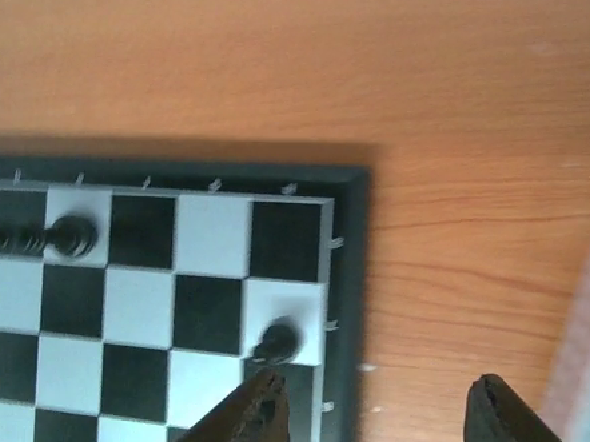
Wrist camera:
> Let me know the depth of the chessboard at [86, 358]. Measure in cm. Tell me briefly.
Maybe 22.0 cm.
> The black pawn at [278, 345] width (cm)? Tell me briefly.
Probably around 2.0 cm.
